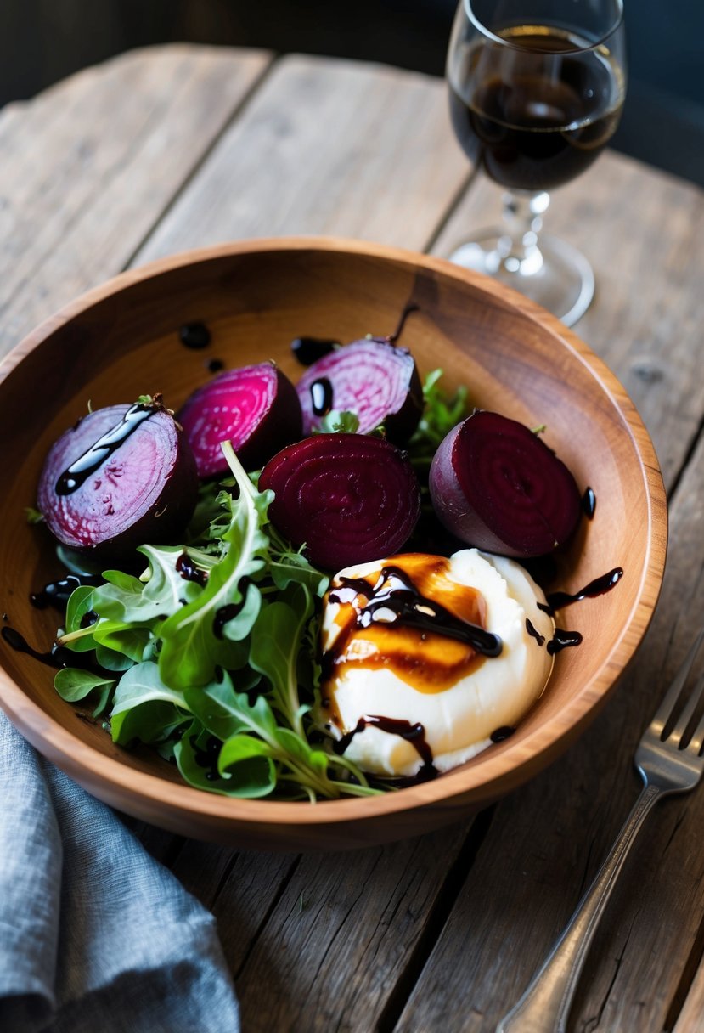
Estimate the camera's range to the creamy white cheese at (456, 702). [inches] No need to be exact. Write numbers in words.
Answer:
twenty-one inches
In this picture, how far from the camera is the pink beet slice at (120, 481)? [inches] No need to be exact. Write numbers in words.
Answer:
twenty-two inches
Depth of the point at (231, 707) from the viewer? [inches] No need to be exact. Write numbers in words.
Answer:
twenty inches
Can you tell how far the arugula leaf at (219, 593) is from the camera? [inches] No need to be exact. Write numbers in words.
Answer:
twenty inches
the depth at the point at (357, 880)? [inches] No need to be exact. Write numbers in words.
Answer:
twenty-one inches
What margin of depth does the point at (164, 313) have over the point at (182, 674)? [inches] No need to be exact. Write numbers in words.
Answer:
five inches
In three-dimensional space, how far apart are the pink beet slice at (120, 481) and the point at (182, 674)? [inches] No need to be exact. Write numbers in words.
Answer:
three inches
